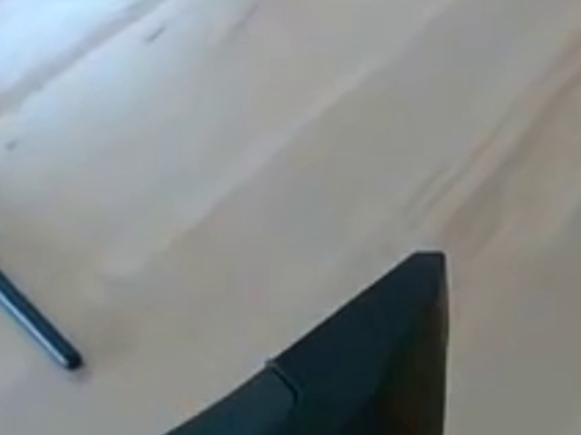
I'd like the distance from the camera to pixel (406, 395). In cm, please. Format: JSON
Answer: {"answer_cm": 8}
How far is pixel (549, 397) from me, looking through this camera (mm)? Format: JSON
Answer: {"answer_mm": 237}
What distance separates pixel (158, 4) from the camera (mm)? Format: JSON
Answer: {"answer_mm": 356}
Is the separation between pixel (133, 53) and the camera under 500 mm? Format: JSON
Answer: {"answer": true}
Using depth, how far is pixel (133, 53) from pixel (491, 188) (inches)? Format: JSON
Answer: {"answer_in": 6}
